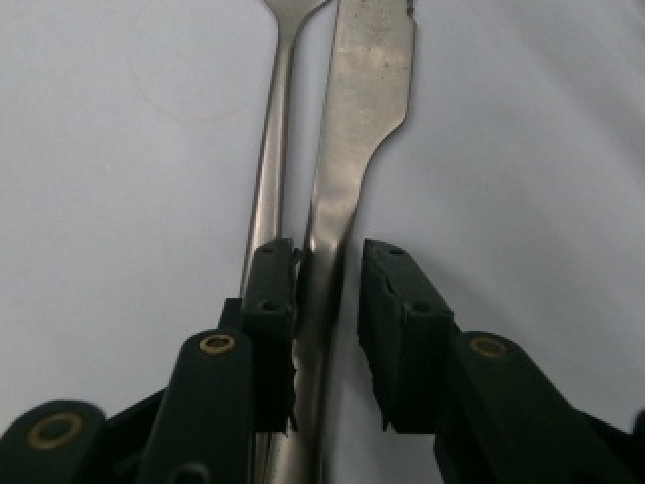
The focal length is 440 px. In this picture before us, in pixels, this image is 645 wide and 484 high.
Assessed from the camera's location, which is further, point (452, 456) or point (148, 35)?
point (148, 35)

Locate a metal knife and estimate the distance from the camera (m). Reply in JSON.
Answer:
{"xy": [371, 81], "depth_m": 0.111}

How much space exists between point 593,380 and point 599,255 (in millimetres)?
30

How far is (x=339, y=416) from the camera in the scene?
0.364 feet

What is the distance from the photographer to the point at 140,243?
112 millimetres

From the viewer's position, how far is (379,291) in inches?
3.18

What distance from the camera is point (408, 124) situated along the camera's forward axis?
11.2 cm

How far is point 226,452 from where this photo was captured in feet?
0.156

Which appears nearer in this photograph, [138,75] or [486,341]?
[486,341]

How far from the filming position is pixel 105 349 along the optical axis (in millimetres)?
112

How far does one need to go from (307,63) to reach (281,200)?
0.117 ft

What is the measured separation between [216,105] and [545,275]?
0.092 metres

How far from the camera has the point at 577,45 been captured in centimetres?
11.2

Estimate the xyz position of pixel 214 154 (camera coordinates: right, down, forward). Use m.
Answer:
(-0.028, -0.023, 0.112)

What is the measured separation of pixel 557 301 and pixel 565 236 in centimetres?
1.6

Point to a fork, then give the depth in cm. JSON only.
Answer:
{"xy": [277, 152], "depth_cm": 11.0}

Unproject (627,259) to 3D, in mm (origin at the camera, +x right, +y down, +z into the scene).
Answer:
(72, 4, 110)

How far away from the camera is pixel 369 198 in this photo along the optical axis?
0.367ft
